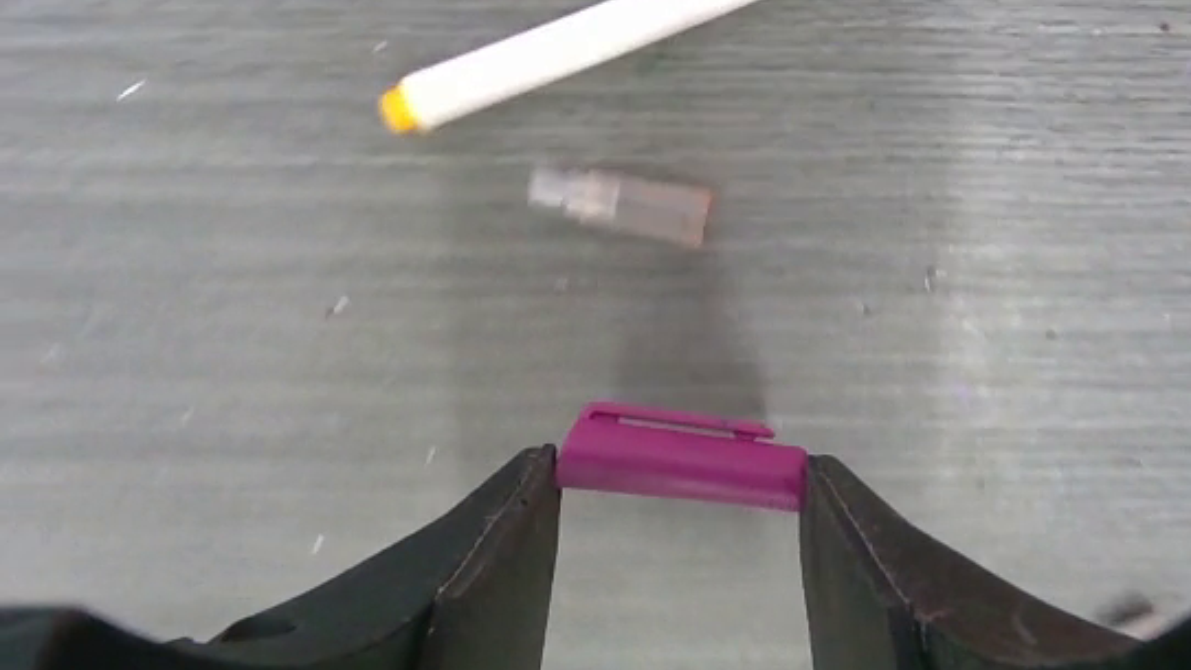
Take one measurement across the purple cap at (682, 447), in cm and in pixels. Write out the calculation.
Actual size ≈ 1.5 cm
Opposite edges: (678, 498), (686, 414)
Apparent size = √((686 - 678)² + (498 - 414)²) = 84 px
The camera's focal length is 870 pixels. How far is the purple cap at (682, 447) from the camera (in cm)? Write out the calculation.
Distance = focal length · actual size / apparent size = 870 · 1.5 / 84 = 15.5 cm
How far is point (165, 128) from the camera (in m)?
0.162
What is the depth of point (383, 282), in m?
0.169
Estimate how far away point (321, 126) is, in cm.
16.2
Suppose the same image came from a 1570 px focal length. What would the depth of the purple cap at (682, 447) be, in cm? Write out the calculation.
Distance = focal length · actual size / apparent size = 1570 · 1.5 / 84 = 28.0 cm
